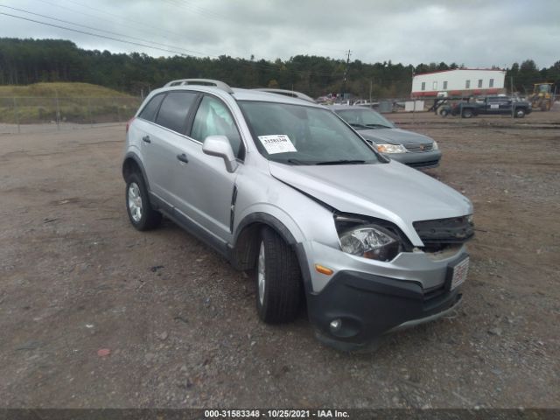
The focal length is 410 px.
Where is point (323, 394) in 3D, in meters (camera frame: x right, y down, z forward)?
(0.25, 1.08, 2.43)

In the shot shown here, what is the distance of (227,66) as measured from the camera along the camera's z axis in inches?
2485

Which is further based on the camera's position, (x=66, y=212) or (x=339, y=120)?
(x=66, y=212)

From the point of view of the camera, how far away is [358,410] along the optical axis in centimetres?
232

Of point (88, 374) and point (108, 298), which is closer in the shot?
point (88, 374)

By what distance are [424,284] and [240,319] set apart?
55.7 inches

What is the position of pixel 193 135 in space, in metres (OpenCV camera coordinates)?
(-0.83, -0.72, 3.98)

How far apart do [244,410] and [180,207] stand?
225 cm

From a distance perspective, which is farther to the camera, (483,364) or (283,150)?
(283,150)

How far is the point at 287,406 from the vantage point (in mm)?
2340

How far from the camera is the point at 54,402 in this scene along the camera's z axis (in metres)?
2.33

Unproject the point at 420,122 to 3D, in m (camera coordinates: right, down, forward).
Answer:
(9.63, -6.03, 28.44)

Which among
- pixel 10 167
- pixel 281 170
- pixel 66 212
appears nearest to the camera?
pixel 281 170

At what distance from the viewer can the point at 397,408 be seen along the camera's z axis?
2.35m

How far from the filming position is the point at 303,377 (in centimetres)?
257

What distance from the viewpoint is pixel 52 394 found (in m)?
2.38

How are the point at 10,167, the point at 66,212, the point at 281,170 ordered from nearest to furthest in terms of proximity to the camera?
the point at 281,170 → the point at 66,212 → the point at 10,167

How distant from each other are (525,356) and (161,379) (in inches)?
95.2

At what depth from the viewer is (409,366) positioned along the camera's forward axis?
8.84 feet

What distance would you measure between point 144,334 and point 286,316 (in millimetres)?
1033

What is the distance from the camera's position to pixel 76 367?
8.59ft

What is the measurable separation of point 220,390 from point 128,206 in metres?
3.53

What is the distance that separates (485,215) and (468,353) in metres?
3.67
